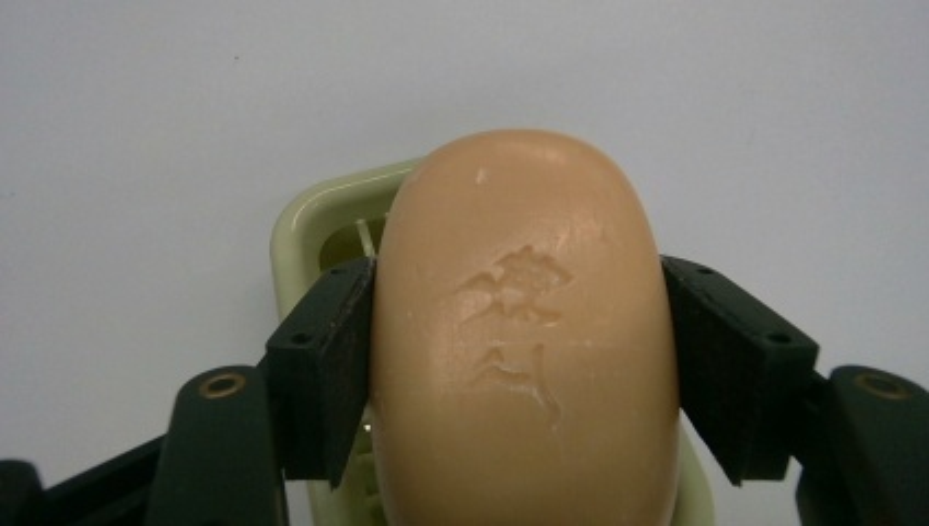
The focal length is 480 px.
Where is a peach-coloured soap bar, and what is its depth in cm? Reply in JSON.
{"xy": [524, 369], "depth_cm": 7.2}
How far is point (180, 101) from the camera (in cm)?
19.0
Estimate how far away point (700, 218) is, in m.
0.168
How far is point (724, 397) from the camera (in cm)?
7.4
